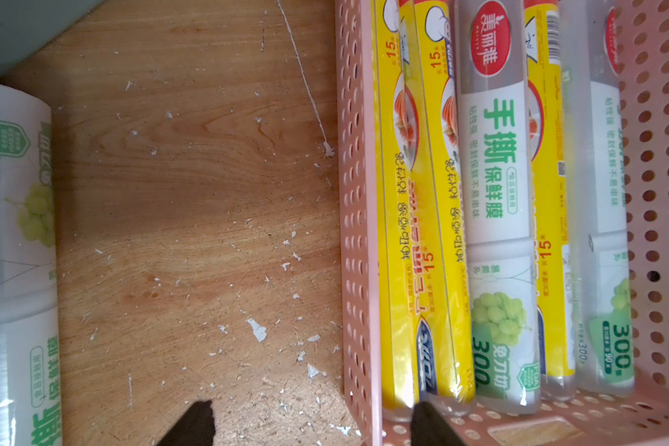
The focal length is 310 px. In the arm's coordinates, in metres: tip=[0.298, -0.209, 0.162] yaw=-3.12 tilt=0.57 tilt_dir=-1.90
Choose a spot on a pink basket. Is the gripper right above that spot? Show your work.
Pink basket: pixel (661, 209)
Spot straight below the gripper: (265, 321)
Error right in the image: about 0.297 m
Error up in the image: about 0.078 m
Image right, in the arm's axes = (cos(yaw), sin(yaw)) = (cos(-3.12), sin(-3.12)) = (-1.000, -0.022)
Image up, in the arm's axes = (-sin(yaw), cos(yaw)) = (0.022, -1.000)
Move = error right * image right + error up * image up = 0.297 * (-1.000, -0.022) + 0.078 * (0.022, -1.000) = (-0.295, -0.085) m
Goal = tip + move = (0.298, -0.209) + (-0.295, -0.085) = (0.003, -0.294) m
Distance to move = sqrt((-0.295)^2 + (-0.085)^2) = 0.307 m
Lined up (within 0.02 m)? 0.307 >= 0.02, so no
